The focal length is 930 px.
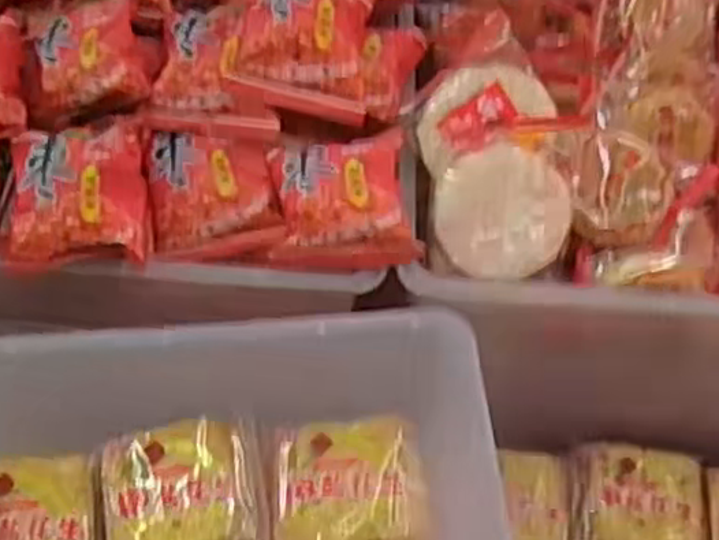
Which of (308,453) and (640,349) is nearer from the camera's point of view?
(308,453)

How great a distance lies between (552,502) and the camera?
2.049 ft

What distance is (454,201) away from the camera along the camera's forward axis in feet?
1.760

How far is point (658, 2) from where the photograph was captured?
2.067ft

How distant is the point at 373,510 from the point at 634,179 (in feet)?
0.827

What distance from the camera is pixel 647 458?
2.158 feet

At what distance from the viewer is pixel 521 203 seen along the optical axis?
0.542 m

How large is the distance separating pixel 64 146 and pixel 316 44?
6.14 inches

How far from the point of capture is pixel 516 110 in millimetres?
548

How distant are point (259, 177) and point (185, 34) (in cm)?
10.0

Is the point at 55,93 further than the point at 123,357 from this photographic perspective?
Yes

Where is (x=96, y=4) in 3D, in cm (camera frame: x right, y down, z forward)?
(-16.1, -16.2, 56.0)

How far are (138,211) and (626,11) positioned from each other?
0.338 meters

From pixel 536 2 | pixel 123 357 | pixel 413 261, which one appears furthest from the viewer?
pixel 536 2

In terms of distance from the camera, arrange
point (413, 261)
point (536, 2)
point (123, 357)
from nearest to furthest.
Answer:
point (123, 357) → point (413, 261) → point (536, 2)

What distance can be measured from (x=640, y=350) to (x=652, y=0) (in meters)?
0.233

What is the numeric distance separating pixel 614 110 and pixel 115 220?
1.007 ft

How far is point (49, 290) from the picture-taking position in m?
0.569

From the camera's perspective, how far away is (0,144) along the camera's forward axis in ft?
1.691

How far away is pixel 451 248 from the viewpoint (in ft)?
1.770

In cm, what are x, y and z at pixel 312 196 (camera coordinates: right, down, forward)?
(-2.7, -4.1, 51.5)

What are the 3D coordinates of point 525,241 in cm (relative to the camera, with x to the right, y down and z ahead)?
(9.3, -1.6, 54.6)
